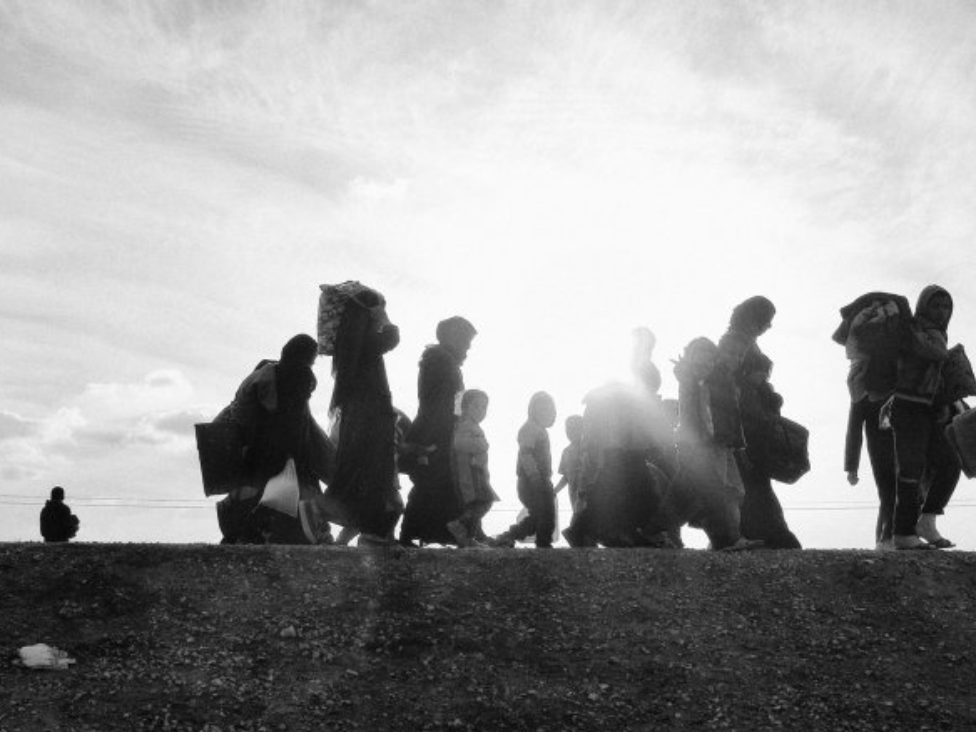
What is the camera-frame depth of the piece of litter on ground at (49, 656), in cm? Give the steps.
Edge pixels: (17, 658), (74, 658)
True size across the view ≈ 30.3 cm
Size in pixels = 74 - 17 = 57 px
Focal length ≈ 1110 px
Depth = focal length * true size / size in pixels = 1110 * 30.3 / 57 = 590.1 cm
